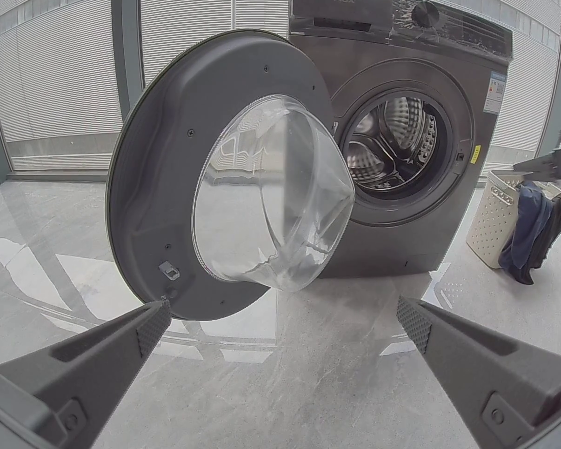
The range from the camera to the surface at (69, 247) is 33.7 inches.
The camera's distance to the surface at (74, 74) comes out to 38.0 inches.
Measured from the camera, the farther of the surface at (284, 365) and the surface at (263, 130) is the surface at (284, 365).
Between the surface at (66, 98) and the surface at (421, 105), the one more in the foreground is the surface at (421, 105).
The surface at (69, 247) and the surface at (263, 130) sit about 42.9 inches from each other.
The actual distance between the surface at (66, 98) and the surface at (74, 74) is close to 7.0 inches.
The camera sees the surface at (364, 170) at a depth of 34.6 inches.
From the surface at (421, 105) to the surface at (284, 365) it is 30.5 inches.
